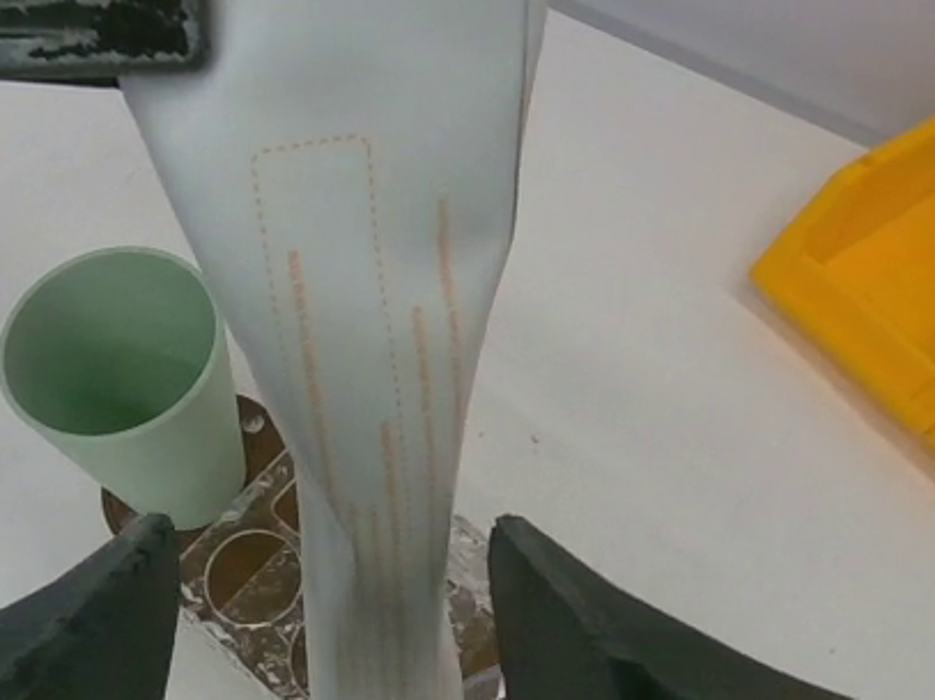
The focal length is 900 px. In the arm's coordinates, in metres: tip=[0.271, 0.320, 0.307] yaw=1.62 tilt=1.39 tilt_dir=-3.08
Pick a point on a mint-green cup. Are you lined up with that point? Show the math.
Mint-green cup: at (113, 350)
Going straight down, the gripper lands at: (334, 536)
Error right in the picture: about -0.118 m
Error up in the picture: about 0.167 m
Picture right, in the arm's axes = (cos(yaw), sin(yaw)) = (cos(1.62), sin(1.62)) = (-0.049, 0.999)
Picture up, in the arm's axes = (-sin(yaw), cos(yaw)) = (-0.999, -0.049)
Move = error right * picture right + error up * picture up = -0.118 * (-0.049, 0.999) + 0.167 * (-0.999, -0.049) = (-0.161, -0.126) m
New position = tip + move = (0.271, 0.320) + (-0.161, -0.126) = (0.110, 0.194) m
Distance to move = sqrt((-0.161)^2 + (-0.126)^2) = 0.204 m
Lined up (within 0.02 m)? 0.204 >= 0.02, so no
